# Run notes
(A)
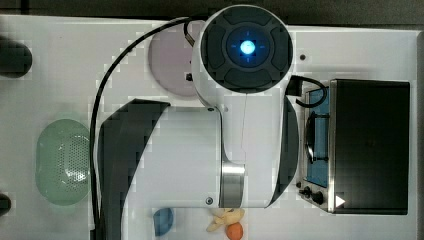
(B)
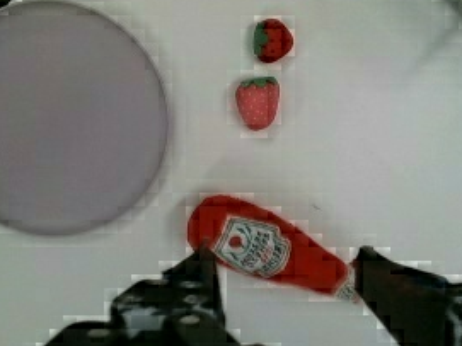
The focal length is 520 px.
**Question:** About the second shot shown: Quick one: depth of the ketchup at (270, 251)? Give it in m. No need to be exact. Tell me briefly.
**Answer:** Looks like 0.53 m.

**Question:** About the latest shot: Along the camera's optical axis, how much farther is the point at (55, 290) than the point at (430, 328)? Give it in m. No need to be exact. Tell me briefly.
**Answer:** I'd say 0.40 m.

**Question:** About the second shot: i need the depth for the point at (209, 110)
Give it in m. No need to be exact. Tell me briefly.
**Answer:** Roughly 0.56 m.

